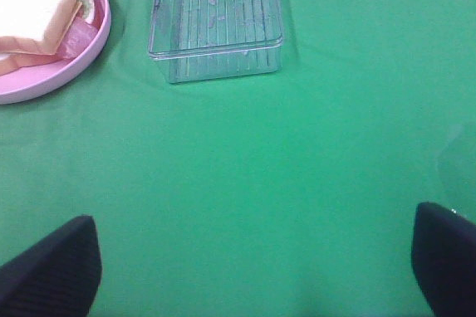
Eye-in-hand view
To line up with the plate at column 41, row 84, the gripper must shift left.
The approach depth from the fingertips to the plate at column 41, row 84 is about 0.308 meters.
